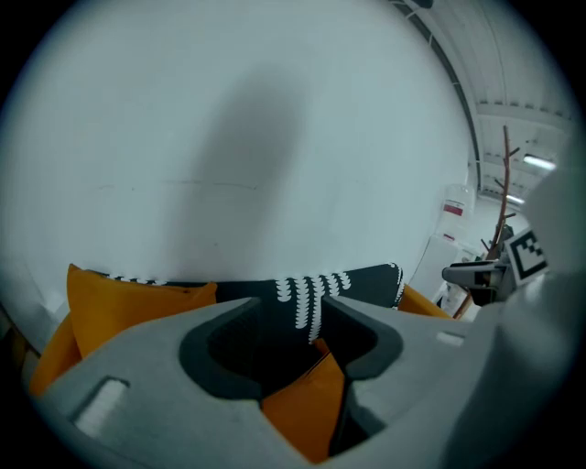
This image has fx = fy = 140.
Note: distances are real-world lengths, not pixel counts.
### Measure pixel (235,201) to pixel (370,274), straight line.
24.9 in

### Measure pixel (324,227) to pixel (393,125), straight line.
21.0 in

### Measure pixel (313,256) to pixel (297,177), straight line.
10.6 in

### Distance of pixel (370,274) from the lens?
23.1 in

### Where along the depth axis is pixel (297,177), counting from the camera?
14.4 in

### Tell me the distance between the camera and pixel (417,218).
27.4 in

